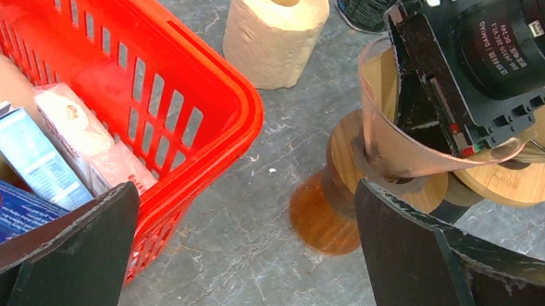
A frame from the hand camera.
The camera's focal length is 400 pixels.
Question: left or right for the red basket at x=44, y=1
Answer: left

Question: What's the remaining forward stroke to the paper roll at x=278, y=10? Give it in inches. Just the number.
Answer: 12.0

Question: Could you estimate how far the red basket is from the camera? Give it in inches. Just the number.
Answer: 10.6

Question: gripper has to go left to reach the paper roll at x=278, y=10? Yes or no?
Answer: no

